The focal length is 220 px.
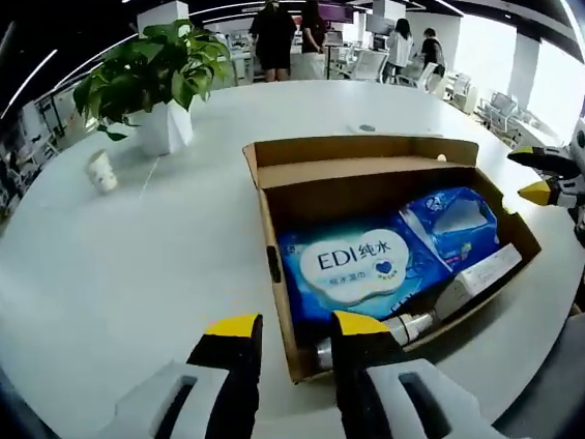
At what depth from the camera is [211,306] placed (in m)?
0.205

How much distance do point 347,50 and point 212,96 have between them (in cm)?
386.8

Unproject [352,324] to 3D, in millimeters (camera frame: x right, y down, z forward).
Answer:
(28, 49, 91)

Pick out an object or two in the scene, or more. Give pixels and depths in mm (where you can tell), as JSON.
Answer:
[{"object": "small paper cup", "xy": [100, 171]}, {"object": "potted plant", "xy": [161, 76], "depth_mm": 285}, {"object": "blue EDI wipes pack", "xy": [357, 265], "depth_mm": 195}, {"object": "white round table", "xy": [144, 261], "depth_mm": 242}, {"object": "open cardboard shoe box", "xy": [366, 149], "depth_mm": 348}, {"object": "white tube", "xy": [407, 329], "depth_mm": 153}]

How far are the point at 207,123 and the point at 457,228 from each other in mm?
611

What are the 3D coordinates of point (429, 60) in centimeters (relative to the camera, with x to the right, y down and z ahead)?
(200.8, -234.6, 209.1)

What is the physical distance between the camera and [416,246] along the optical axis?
199 millimetres

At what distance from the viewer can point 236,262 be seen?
0.798 ft

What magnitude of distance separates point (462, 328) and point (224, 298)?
0.885 feet

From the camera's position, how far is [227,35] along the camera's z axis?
377.9 cm

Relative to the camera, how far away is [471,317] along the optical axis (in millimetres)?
172

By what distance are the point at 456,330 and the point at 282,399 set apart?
7.66 inches

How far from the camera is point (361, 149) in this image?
34.7cm

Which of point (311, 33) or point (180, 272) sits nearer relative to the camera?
point (180, 272)

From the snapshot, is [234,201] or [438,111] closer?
[234,201]

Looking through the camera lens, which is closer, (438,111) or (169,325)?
(169,325)

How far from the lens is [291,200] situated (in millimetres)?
201

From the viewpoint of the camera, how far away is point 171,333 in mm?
182
